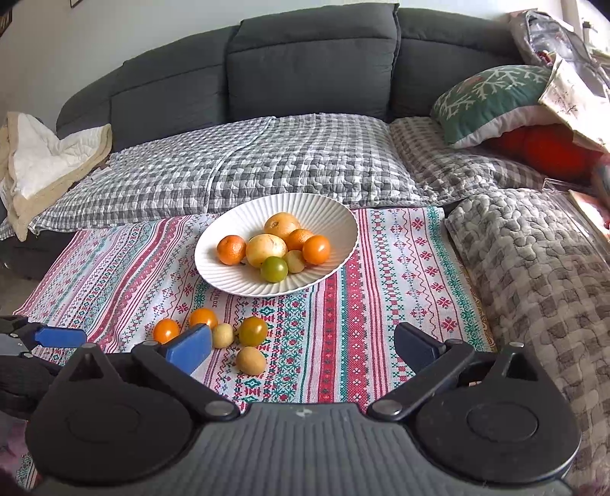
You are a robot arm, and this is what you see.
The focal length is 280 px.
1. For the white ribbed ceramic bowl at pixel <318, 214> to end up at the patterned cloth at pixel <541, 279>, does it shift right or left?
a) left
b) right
b
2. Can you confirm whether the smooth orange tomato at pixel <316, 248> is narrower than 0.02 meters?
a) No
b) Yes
a
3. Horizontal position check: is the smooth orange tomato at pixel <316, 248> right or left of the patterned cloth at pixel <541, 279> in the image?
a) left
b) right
a
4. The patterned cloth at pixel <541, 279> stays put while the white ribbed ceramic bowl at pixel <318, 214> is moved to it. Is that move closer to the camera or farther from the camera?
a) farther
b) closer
b
